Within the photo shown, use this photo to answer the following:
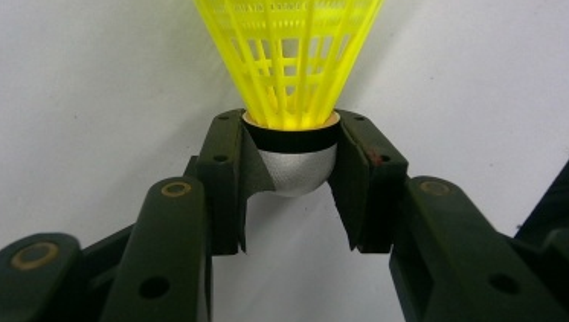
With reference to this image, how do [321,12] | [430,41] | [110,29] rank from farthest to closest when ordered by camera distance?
[430,41]
[110,29]
[321,12]

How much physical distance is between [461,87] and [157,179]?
11.6cm

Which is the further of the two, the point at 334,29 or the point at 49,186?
the point at 49,186

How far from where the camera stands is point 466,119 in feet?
0.425

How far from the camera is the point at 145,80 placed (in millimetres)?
105

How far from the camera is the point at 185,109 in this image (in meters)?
0.109

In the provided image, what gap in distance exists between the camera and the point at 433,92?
125 millimetres

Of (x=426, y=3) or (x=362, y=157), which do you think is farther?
(x=426, y=3)

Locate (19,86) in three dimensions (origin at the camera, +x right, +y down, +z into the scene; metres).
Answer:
(-0.081, -0.023, 0.098)

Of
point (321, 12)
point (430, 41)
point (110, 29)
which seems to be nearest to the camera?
point (321, 12)

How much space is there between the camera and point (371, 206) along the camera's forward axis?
0.078 metres

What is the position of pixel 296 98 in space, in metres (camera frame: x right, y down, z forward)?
(0.003, -0.014, 0.073)

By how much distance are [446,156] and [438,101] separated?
2.1 cm

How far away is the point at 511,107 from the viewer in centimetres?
13.3

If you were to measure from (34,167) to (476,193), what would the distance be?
6.31 inches

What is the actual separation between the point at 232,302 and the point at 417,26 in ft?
0.397

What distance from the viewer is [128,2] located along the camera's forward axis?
0.101 m

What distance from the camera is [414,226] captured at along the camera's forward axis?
0.226ft

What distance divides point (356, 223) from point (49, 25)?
0.351 ft

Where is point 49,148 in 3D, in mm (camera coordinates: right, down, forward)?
(-75, -4, 102)

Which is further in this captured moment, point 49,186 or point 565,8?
point 565,8

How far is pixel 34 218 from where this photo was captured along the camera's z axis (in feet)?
0.340

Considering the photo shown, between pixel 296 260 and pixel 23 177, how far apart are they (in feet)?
0.314
